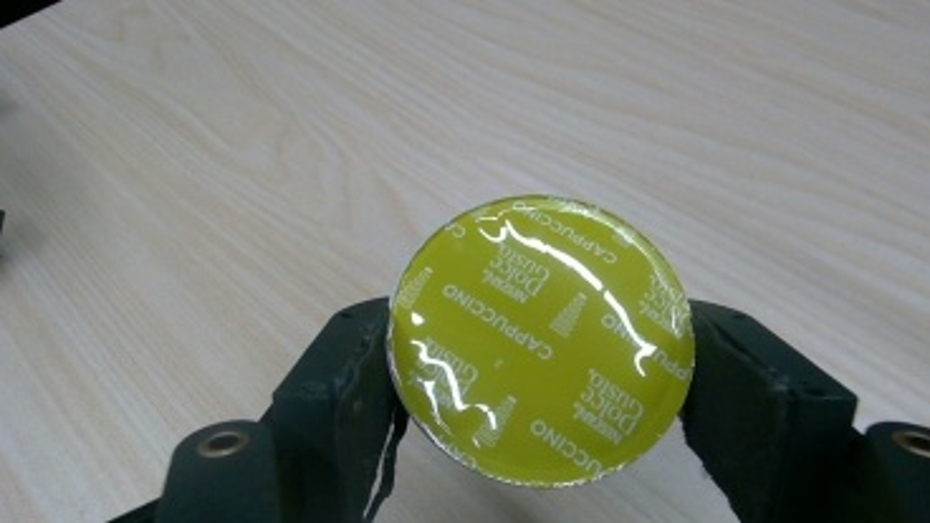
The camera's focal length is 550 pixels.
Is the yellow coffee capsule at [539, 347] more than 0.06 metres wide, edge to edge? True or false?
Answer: false
